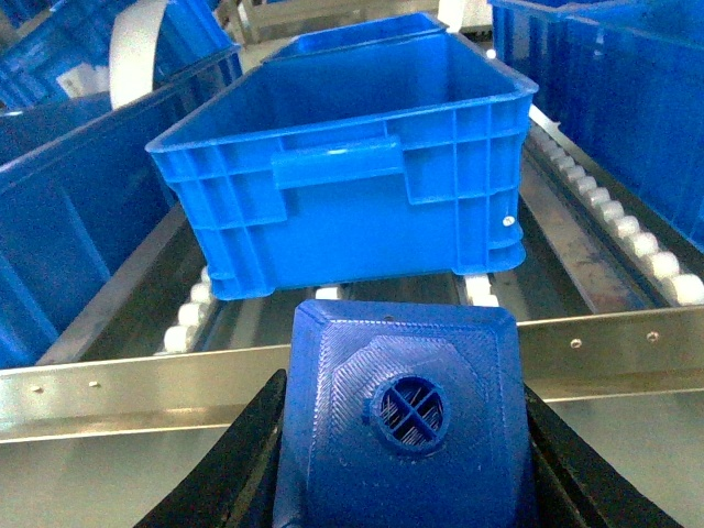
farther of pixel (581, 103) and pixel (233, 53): pixel (233, 53)
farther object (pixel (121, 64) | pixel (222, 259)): pixel (121, 64)
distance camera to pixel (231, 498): 6.4 centimeters
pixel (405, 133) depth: 33.9 centimeters
